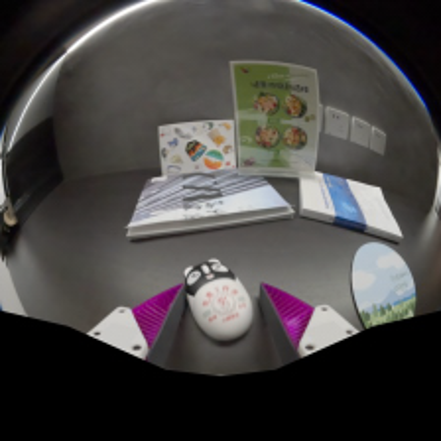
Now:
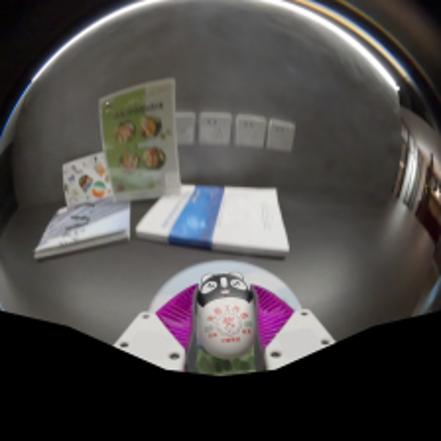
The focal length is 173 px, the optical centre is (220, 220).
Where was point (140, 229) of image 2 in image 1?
[306, 207]
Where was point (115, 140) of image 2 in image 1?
[253, 109]
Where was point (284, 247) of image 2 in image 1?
[400, 233]
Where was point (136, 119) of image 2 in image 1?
[281, 94]
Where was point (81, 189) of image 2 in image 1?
[188, 157]
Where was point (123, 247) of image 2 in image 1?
[287, 224]
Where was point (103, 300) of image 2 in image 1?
[299, 286]
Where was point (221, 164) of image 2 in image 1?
[339, 156]
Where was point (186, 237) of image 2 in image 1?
[348, 218]
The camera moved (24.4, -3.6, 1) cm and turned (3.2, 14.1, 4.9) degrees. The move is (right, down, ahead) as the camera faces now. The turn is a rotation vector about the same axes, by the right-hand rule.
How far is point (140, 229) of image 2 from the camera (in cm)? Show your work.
Same point in image 1: (306, 207)
Lens distortion: too large to triangulate
Depth by eye ≈ 32.1 cm
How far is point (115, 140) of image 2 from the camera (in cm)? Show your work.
Same point in image 1: (253, 109)
Lens distortion: too large to triangulate
Depth by eye ≈ 35.1 cm
